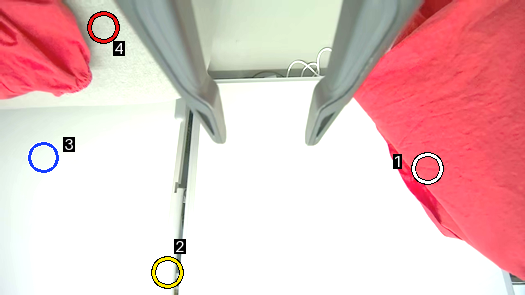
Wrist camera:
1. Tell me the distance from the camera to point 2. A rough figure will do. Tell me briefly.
Point 2 lies at roughly 56 centimeters from the camera.
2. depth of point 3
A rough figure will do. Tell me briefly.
The camera sees point 3 at a depth of 66 centimeters.
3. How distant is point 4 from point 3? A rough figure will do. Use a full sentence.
In the real scene, point 3 and point 4 are separated by 72 centimeters, point to point.
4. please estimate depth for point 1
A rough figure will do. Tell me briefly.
The camera depth at point 1 is 17 centimeters.
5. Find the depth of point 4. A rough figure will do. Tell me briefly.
The camera is separated from point 4 by 25 centimeters.
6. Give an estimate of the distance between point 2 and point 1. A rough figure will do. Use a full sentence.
A string stretched from point 2 to point 1 would measure 67 centimeters.
